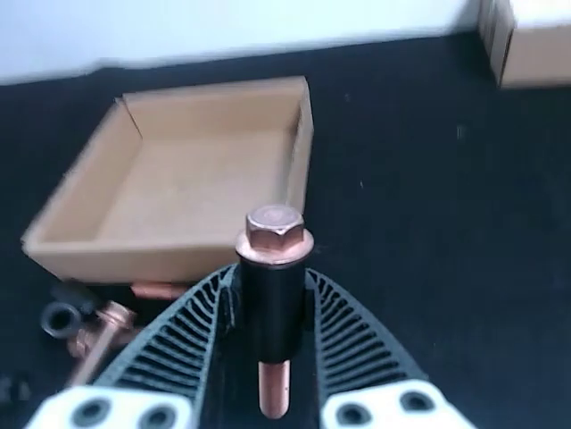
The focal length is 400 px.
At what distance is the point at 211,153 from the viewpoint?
345mm

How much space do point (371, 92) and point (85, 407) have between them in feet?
1.130

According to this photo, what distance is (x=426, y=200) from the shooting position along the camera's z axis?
273mm

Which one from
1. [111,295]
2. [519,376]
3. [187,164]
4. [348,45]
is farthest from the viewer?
[348,45]

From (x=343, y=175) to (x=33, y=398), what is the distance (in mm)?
242

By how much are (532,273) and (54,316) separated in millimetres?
275

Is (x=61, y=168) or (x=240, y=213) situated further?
(x=61, y=168)

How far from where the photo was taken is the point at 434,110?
33.4 cm

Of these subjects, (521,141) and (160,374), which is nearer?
(160,374)

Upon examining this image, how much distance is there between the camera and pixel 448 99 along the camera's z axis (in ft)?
1.114

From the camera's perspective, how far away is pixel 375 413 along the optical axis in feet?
0.244

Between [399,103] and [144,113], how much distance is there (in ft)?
0.714

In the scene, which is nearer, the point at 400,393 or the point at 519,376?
the point at 400,393

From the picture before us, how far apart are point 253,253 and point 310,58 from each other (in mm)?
362

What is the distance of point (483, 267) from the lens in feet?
0.767

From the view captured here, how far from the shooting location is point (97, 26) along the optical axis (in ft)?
1.467

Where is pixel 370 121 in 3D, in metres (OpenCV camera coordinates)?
(0.063, -0.079, 0.339)

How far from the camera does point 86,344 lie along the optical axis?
0.746ft

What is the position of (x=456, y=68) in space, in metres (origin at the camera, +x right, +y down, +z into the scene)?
(0.146, -0.133, 0.368)

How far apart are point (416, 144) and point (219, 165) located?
0.159 metres

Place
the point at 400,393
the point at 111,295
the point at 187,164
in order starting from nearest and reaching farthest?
the point at 400,393, the point at 111,295, the point at 187,164

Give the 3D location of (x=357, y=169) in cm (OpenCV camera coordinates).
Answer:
(4.6, -3.5, 30.5)

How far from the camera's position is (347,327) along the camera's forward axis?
0.334ft
